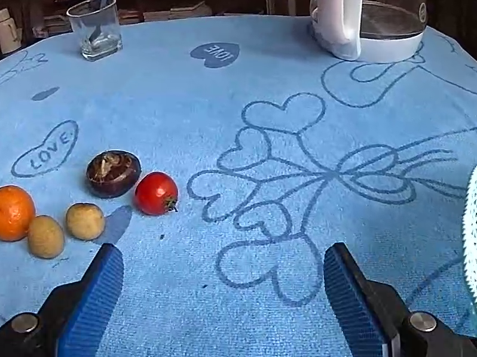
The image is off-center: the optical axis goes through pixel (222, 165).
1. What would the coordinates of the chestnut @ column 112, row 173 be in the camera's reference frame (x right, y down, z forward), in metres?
[-0.077, 0.012, 0.256]
